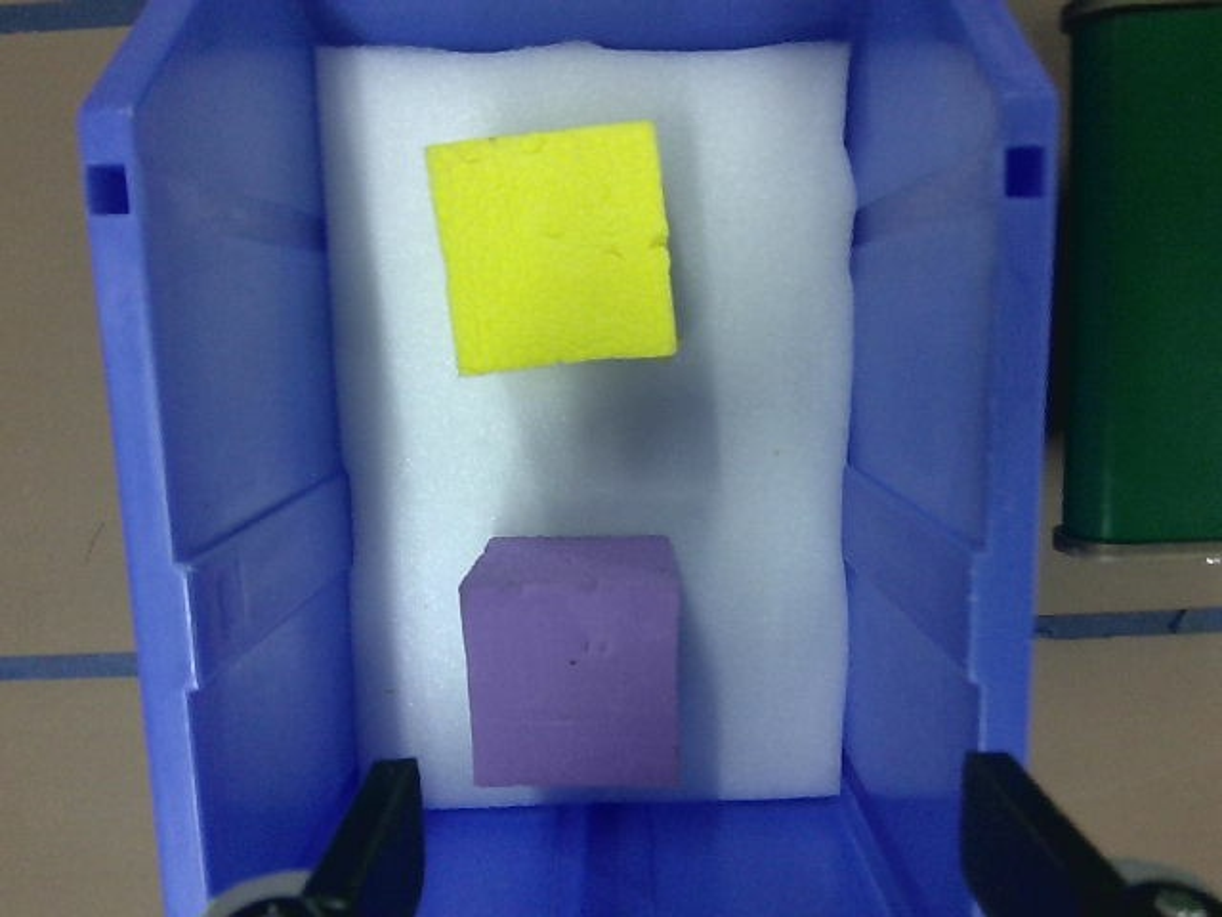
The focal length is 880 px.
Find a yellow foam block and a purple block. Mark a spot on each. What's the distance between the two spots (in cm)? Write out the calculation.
Yellow foam block: pixel (554, 230), depth ≈ 22.4 cm
Purple block: pixel (569, 619), depth ≈ 23.6 cm
Gap in the image plane ≈ 10.1 cm
Depth gap = 23.6 - 22.4 = 1.2 cm
Distance = √(gap in the image plane² + depth gap²) = √(10.1² + 1.2²) = 10.2 cm
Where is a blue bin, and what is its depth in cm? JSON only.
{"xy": [197, 123], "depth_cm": 19.8}
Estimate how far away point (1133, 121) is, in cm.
24.3
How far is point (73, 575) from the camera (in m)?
0.328
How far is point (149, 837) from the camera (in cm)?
34.4
